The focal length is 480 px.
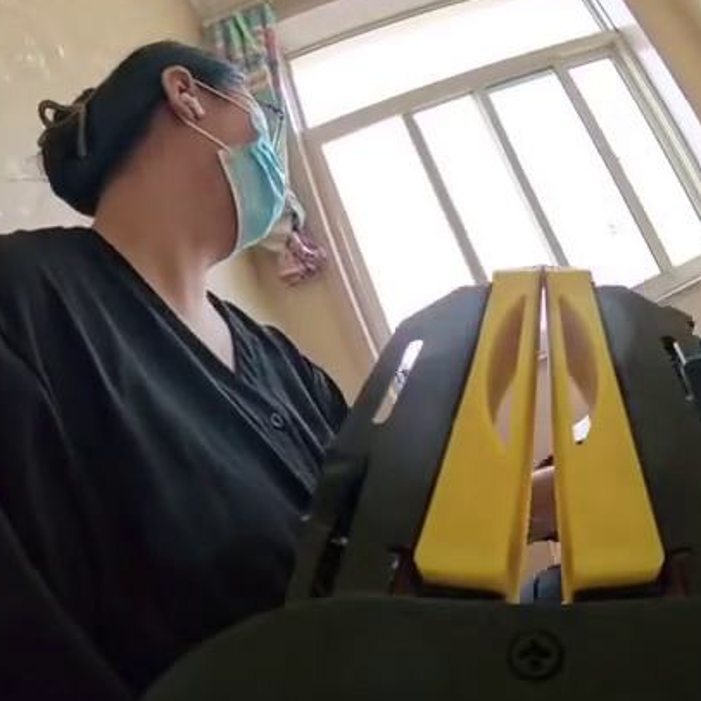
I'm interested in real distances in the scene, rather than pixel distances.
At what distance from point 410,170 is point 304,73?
0.898m

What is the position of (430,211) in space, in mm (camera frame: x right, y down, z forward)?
(355, -641, 2165)

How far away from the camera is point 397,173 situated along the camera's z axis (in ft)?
7.315

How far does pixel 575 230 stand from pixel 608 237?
0.160 m

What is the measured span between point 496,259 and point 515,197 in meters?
0.323

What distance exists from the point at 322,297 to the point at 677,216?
1.713 meters

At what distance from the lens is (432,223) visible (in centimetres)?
215.7

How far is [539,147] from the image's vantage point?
2.044 meters

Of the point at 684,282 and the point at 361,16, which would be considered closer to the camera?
the point at 684,282

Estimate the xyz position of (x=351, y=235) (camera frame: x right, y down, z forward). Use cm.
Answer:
(-0.8, -52.1, 221.8)

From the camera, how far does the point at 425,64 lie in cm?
224.3

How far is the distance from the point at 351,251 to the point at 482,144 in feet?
2.690

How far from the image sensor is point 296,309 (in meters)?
2.136

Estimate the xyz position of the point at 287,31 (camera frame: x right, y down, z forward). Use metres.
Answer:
(-0.458, -1.663, 2.314)

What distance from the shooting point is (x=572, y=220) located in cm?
197.6

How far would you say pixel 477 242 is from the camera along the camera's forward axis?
2.094 meters

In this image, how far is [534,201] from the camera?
2.017 meters

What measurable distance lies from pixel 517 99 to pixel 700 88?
0.936 metres

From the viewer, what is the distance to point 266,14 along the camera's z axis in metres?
2.130
